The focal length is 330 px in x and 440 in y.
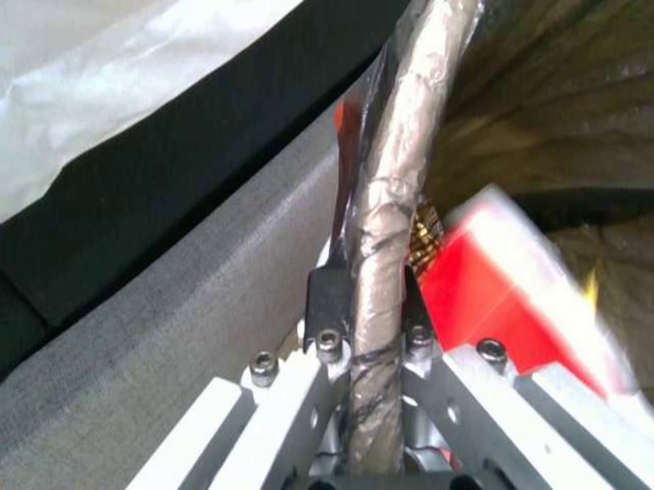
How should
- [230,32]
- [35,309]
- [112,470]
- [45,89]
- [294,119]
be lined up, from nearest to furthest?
[45,89], [230,32], [35,309], [112,470], [294,119]

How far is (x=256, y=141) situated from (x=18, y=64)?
0.690 ft

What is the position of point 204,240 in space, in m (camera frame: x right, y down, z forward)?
(-0.109, -0.006, 0.301)

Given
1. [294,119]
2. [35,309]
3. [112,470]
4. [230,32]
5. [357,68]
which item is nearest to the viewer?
[230,32]

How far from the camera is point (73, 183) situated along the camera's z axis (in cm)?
21.6

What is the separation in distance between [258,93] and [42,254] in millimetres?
196

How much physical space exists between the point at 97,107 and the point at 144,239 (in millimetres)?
119

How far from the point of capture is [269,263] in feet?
1.129

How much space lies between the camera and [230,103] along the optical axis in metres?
0.297

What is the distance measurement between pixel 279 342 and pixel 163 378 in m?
0.167

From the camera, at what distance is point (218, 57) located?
19.6cm

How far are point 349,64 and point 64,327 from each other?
36.2 centimetres

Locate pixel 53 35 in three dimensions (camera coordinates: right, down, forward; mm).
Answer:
(-117, -69, 142)

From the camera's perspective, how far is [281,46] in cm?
32.3

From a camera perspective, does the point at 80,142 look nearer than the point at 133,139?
Yes

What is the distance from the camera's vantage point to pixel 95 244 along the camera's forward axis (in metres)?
0.242

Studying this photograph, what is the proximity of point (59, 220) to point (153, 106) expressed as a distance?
0.323ft

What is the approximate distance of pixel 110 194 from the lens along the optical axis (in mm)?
237

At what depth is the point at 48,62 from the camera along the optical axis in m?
0.145

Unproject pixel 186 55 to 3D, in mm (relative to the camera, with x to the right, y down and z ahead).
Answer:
(-76, -80, 182)

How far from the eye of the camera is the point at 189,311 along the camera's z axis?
0.932ft

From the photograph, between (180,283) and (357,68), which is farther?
(357,68)

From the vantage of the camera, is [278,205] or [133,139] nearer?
[133,139]
